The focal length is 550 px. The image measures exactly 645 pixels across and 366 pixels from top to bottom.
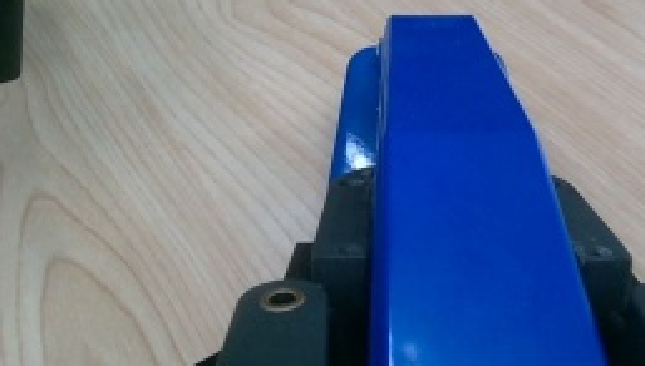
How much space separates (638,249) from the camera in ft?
0.46

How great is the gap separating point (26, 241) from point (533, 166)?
14.5cm

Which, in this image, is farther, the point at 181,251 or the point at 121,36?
the point at 121,36

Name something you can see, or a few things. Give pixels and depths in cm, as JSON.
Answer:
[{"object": "blue stapler", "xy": [475, 214], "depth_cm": 7.8}]

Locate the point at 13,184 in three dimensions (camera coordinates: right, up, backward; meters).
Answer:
(-0.095, 0.000, -0.185)

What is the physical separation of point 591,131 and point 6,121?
0.20 metres

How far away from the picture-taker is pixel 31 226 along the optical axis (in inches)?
6.78

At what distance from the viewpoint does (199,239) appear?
0.16 metres

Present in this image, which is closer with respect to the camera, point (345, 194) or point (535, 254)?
point (535, 254)

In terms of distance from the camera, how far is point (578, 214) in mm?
86

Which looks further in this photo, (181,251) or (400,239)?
(181,251)

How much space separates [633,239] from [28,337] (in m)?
0.16

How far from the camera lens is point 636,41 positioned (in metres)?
0.20

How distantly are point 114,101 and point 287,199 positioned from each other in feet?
0.27

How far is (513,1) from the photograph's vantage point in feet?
0.75

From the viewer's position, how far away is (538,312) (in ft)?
0.21

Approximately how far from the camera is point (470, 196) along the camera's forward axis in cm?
8.2

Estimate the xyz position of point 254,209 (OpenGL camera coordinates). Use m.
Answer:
(-0.019, -0.008, -0.166)
